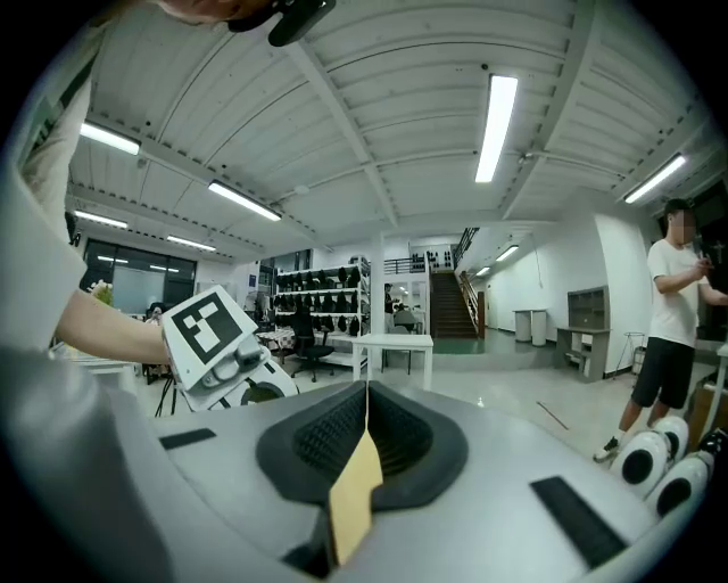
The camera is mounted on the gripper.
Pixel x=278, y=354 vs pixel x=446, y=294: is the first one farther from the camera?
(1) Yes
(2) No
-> (2)
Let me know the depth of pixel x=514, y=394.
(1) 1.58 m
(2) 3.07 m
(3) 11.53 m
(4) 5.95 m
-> (1)
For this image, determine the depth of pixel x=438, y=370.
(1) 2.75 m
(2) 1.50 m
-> (1)
